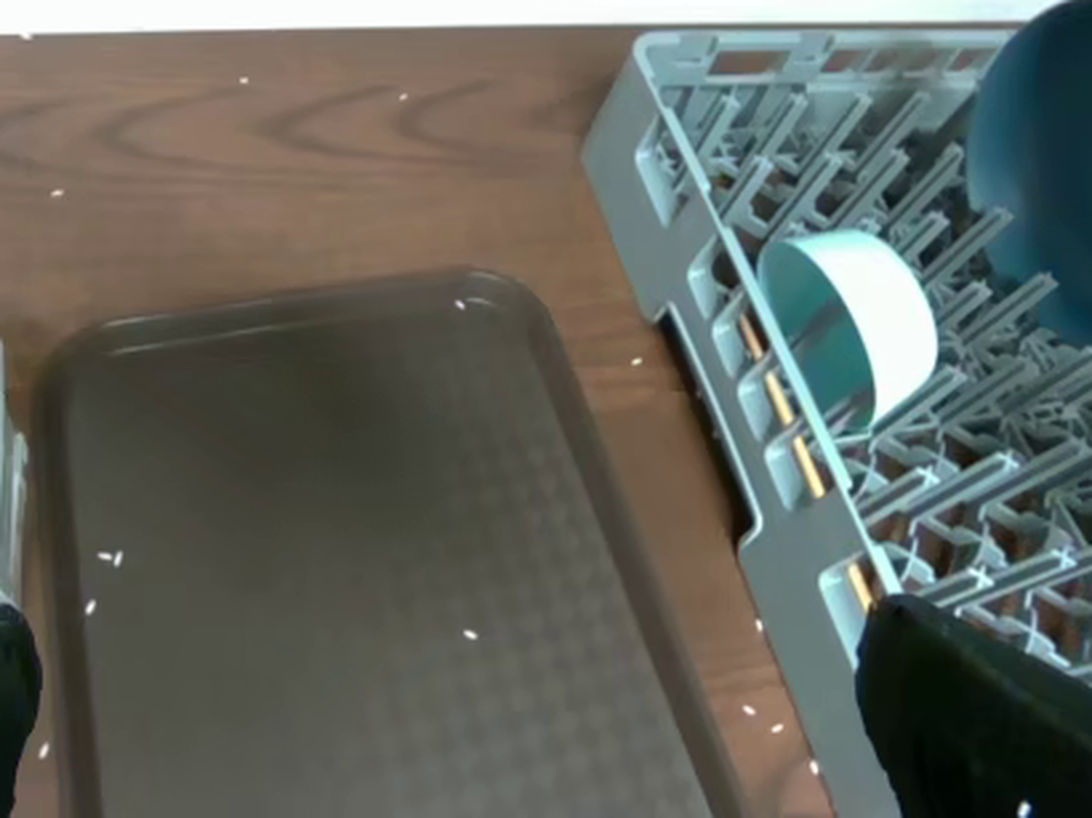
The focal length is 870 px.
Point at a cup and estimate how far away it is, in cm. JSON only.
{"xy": [842, 286], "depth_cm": 44.0}
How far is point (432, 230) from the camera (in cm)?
57.7
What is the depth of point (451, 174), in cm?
60.6
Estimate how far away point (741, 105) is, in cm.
62.9
